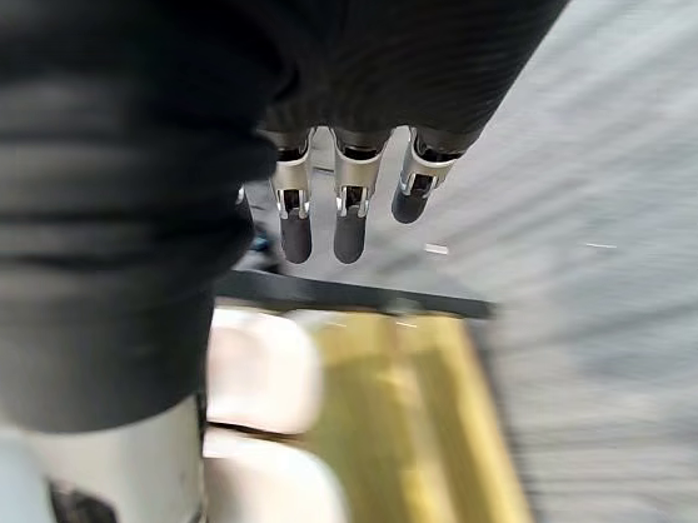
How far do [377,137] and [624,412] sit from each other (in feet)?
1.975

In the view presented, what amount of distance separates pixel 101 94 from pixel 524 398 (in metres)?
0.701

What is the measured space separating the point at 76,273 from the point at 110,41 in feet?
0.086

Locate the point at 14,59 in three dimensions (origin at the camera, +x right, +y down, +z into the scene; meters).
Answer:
(-0.031, -0.019, 0.032)

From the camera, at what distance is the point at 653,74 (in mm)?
542

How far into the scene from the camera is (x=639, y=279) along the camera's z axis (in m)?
0.532

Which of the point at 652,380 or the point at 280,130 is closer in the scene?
the point at 280,130

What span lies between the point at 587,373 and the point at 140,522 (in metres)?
0.640

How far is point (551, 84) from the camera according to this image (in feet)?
2.098

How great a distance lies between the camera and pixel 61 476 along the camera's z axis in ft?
0.173

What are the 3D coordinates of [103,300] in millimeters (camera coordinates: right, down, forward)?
(-31, 5, 46)

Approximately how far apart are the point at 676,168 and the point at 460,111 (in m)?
0.603

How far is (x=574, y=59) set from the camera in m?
0.617

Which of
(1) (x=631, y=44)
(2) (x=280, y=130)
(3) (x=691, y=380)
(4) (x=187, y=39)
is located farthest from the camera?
(1) (x=631, y=44)

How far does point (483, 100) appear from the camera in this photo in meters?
0.077

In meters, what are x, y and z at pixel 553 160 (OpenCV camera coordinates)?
(0.325, -0.161, 0.627)

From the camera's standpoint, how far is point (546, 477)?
58.7 cm

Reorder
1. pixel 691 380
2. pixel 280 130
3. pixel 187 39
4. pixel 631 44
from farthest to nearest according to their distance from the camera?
pixel 631 44
pixel 691 380
pixel 280 130
pixel 187 39

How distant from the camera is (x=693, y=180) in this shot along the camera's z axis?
502mm

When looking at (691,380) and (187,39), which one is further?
(691,380)

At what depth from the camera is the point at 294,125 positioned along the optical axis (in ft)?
0.250

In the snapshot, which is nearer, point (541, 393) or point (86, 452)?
point (86, 452)

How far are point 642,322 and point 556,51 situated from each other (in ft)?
1.444
